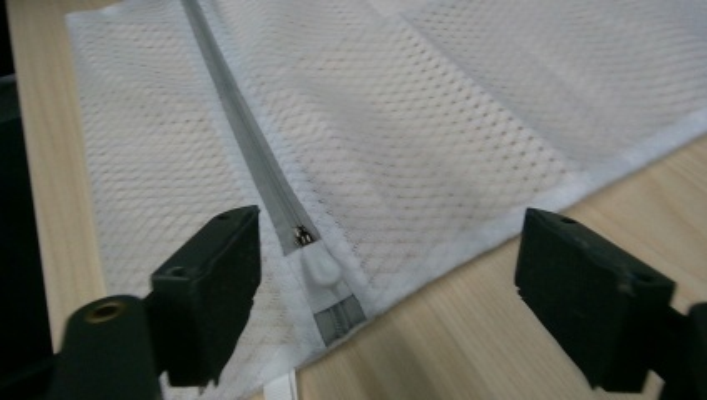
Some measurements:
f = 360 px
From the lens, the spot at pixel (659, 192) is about 6.1 in away.
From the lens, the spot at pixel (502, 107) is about 7.3 in away.
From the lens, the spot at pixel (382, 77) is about 8.0 in away.
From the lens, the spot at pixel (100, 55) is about 9.3 in away.
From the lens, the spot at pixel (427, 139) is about 7.1 in away.
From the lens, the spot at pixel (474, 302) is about 5.5 in away.
